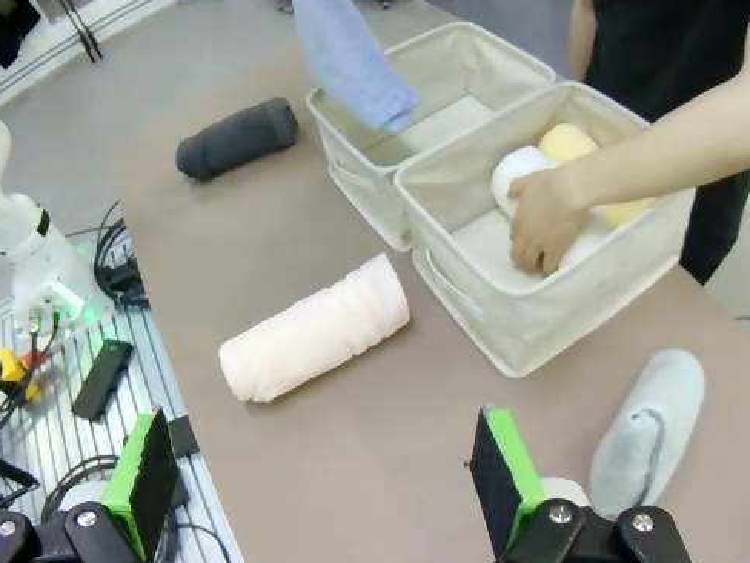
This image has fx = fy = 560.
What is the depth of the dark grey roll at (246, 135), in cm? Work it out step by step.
True size ≈ 20.8 cm
Edges: (176, 165), (294, 116)
Apparent size = √((294 − 176)² + (165 − 116)²) = 128 px
Distance = focal length × true size / apparent size = 560 × 20.8 / 128 = 91.0 cm
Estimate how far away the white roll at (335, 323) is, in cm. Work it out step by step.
True size ≈ 21.0 cm
Edges: (229, 384), (400, 287)
Apparent size = √((400 − 229)² + (384 − 287)²) = 197 px
Distance = focal length × true size / apparent size = 560 × 21.0 / 197 = 59.7 cm
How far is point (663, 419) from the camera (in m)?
0.312
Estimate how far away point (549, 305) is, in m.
0.478
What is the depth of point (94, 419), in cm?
85.5
